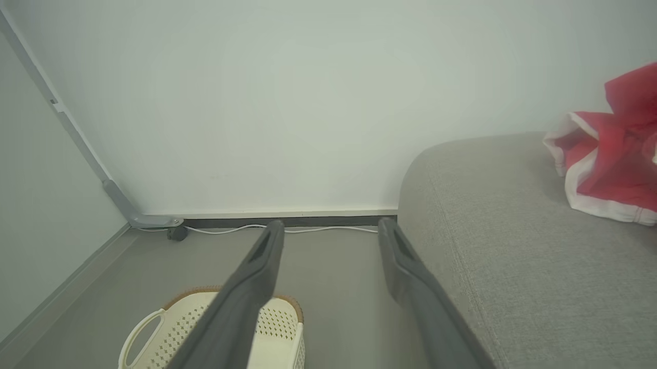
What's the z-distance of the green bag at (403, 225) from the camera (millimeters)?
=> The camera can't see the green bag from here.
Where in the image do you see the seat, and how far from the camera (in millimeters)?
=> (513, 246), 260 mm
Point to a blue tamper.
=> No blue tamper in view, so I can't say.
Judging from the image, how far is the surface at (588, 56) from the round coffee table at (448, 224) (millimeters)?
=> This photo doesn't show any round coffee table.
